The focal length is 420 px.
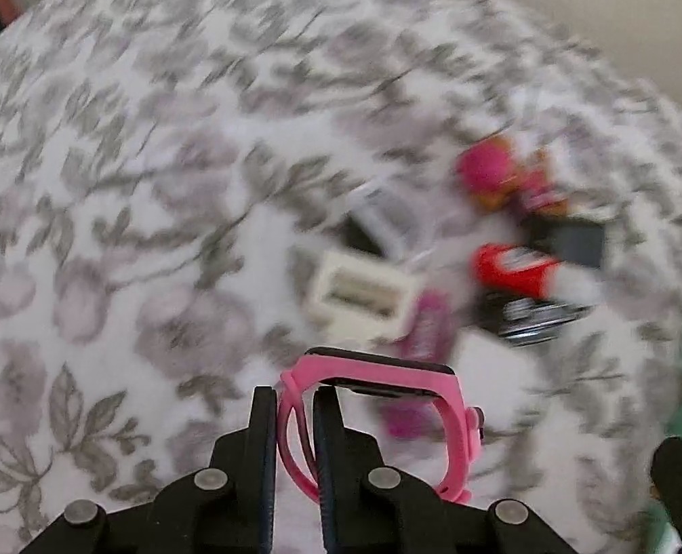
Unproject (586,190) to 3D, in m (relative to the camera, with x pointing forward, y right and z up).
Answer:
(0.268, 0.184, 0.065)

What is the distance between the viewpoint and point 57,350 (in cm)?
20.9

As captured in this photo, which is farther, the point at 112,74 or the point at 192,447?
the point at 112,74

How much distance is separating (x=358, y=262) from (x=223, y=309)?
8.0 cm

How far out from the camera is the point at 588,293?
0.179 m

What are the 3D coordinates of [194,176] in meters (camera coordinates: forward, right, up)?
(0.259, -0.095, 0.067)

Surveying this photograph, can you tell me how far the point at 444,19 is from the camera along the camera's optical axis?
0.345 meters

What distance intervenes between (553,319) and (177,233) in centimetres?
22.4

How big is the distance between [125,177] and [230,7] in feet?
0.748

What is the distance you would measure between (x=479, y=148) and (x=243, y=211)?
5.93 inches

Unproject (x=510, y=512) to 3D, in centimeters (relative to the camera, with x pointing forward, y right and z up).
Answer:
(6.6, 3.4, -4.4)

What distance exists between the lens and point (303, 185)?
257mm

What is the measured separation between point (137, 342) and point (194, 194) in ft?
0.331

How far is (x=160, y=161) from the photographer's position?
0.858ft

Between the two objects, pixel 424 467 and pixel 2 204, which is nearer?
pixel 424 467

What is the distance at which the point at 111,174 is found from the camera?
26.1cm

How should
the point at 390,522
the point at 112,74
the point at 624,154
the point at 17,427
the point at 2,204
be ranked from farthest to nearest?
the point at 112,74
the point at 624,154
the point at 2,204
the point at 17,427
the point at 390,522

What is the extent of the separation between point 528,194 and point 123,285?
253 mm

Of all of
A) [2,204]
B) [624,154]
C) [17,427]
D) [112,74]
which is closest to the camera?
[17,427]

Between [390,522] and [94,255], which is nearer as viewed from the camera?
[390,522]

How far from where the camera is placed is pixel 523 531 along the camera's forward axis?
0.197 feet

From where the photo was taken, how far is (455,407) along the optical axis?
109 millimetres

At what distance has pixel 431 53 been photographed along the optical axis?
32.0 cm
